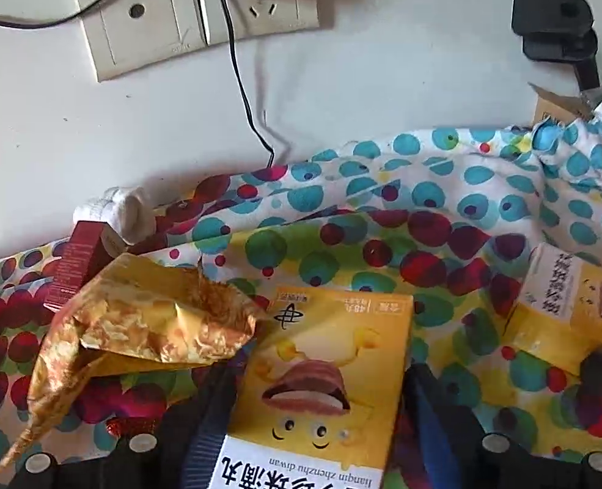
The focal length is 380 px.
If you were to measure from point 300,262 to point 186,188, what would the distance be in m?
0.144

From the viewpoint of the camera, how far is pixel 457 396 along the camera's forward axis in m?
0.145

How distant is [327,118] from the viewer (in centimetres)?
31.0

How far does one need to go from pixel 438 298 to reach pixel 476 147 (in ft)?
0.617

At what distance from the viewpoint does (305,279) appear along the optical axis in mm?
216

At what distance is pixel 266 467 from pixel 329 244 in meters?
0.151

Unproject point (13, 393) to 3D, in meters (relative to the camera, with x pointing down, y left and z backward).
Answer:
(0.089, 0.182, -0.170)

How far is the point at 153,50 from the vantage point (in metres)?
0.229

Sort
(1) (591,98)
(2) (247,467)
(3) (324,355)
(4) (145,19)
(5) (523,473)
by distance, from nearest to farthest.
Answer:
(5) (523,473) → (2) (247,467) → (3) (324,355) → (4) (145,19) → (1) (591,98)

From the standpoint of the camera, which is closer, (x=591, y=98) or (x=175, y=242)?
(x=175, y=242)

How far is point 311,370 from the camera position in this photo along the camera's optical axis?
110 millimetres

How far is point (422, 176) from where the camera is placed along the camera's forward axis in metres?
0.265

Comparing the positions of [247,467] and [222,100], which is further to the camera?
[222,100]

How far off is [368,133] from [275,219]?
142 mm

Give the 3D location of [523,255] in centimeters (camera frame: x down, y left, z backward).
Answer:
(0.5, -13.2, -19.6)

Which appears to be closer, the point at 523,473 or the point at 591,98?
the point at 523,473

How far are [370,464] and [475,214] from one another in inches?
8.01

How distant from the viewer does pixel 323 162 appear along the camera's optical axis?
0.310 meters

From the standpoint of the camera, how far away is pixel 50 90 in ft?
0.729

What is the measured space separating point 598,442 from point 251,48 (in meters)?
0.326

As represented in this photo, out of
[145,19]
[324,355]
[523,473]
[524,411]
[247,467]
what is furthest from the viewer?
[145,19]

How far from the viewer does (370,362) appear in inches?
4.26

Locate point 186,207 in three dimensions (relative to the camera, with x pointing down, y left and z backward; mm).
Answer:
(-30, 91, -290)
